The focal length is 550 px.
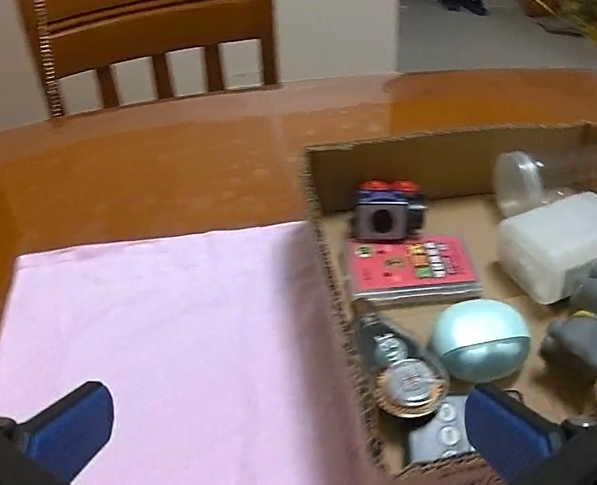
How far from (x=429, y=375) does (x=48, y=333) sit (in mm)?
254

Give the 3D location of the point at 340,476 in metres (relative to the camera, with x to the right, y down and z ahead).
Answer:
(0.023, 0.123, 0.270)

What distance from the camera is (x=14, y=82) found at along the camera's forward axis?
194.4cm

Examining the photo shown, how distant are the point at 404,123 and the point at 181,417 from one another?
1.223 feet

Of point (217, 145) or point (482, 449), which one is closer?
point (482, 449)

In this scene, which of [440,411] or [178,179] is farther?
[178,179]

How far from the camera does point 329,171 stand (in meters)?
0.391

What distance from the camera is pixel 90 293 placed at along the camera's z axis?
14.85 inches

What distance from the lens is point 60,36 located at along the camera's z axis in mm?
703

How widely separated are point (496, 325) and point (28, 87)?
2182mm

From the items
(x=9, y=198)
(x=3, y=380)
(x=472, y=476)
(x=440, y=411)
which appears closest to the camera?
(x=472, y=476)

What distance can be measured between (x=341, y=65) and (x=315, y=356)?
201.7 centimetres

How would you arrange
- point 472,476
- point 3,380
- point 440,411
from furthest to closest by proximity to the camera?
1. point 3,380
2. point 440,411
3. point 472,476

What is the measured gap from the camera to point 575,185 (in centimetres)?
38.4

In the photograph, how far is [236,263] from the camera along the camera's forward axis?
1.292 feet

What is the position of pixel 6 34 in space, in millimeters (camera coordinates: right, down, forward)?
(-1128, -818, 1798)

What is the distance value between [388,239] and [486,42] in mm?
2728

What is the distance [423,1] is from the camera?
323.3cm

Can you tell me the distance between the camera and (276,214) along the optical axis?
0.436 meters

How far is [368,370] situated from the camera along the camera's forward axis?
0.285 meters

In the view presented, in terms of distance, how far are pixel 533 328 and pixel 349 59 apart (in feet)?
6.612

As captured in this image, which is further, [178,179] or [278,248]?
[178,179]

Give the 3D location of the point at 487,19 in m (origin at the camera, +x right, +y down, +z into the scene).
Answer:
(1.144, -1.352, 2.978)
